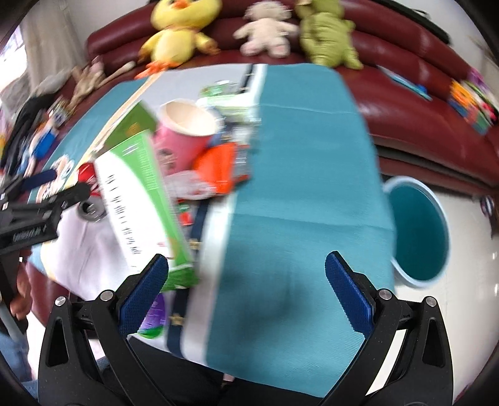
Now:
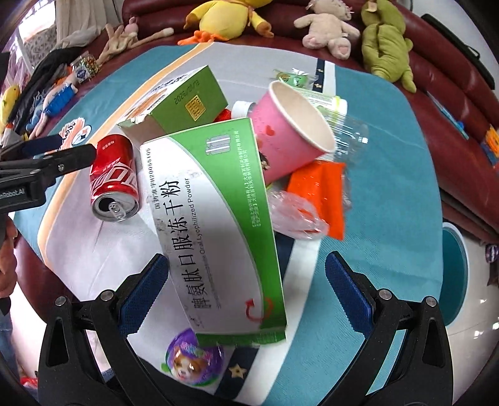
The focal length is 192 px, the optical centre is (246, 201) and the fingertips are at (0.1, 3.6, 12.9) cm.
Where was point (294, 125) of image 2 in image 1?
[177, 127]
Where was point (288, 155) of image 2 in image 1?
[184, 147]
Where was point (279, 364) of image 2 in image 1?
[209, 308]
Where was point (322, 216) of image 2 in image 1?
[213, 181]
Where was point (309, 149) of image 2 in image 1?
[194, 139]
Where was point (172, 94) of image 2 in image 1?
[118, 125]
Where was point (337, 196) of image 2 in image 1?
[226, 166]
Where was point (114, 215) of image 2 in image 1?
[93, 216]
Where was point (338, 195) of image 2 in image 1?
[227, 165]
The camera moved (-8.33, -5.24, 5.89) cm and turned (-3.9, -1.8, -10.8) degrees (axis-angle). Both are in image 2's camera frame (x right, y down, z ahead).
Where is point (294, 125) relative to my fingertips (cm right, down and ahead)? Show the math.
Match in image 1: (177, 127)
Lens distortion: too large to triangulate
Depth by eye ≈ 11.4 cm
Right of the camera ≈ 3.1 cm
Down from the camera ≈ -4.9 cm
Offset = (right, down, depth) - fingertips = (3.1, -4.9, 11.4) - (0.1, 3.6, 12.9) = (3.0, -8.5, -1.5) cm
If I closed now, would that point be between the fingertips? no
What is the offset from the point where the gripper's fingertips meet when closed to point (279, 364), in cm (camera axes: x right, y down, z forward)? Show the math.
Match in image 1: (209, 308)
Lens distortion: too large to triangulate
Depth by eye ≈ 12.7 cm
Right of the camera ≈ 3.0 cm
Down from the camera ≈ 14.9 cm
Offset = (right, down, depth) - fingertips = (3.0, 14.9, 12.7) - (0.1, 3.6, 12.9) = (2.9, 11.3, -0.2) cm
If I closed now, would that point be between the fingertips? no
